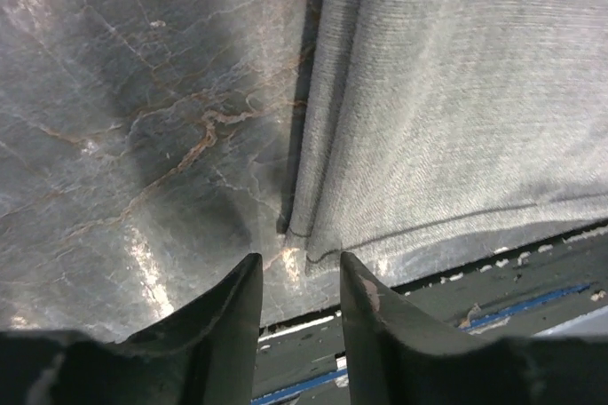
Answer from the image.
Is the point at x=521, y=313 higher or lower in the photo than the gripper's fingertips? lower
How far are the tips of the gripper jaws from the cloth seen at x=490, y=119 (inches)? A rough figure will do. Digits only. 4
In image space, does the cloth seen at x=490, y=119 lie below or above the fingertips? above
